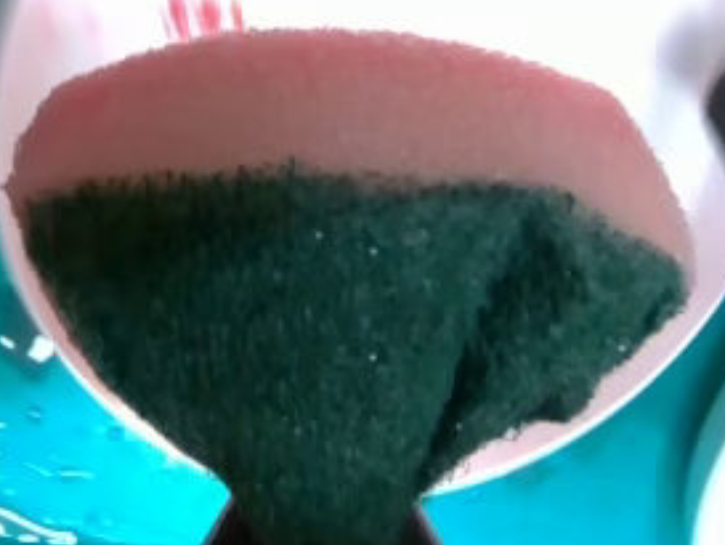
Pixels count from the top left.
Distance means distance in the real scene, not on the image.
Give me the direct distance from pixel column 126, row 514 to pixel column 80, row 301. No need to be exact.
Approx. 191 millimetres.
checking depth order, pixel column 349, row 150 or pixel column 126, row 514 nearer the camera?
Pixel column 349, row 150.
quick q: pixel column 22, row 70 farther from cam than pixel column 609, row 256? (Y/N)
Y.
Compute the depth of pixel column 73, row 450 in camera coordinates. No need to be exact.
Approx. 227 millimetres.
